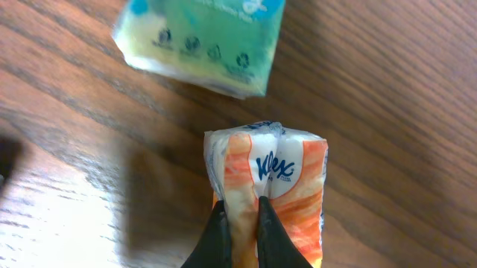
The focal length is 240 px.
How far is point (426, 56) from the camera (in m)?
0.145
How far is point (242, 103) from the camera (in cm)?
11.1
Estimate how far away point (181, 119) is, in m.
0.103
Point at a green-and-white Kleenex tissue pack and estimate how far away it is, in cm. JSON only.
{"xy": [199, 41], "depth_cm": 7.4}
